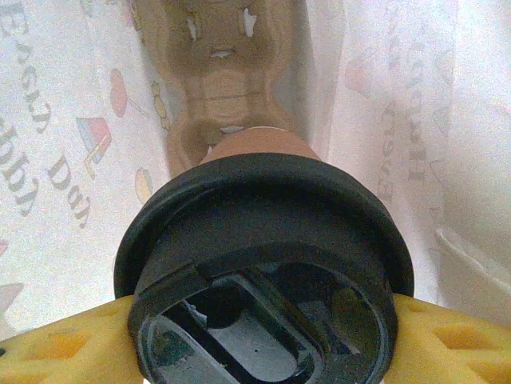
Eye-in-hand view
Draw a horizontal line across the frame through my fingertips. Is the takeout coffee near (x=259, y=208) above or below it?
above
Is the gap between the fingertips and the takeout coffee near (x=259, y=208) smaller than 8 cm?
yes
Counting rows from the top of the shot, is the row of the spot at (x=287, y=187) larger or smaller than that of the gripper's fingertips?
smaller
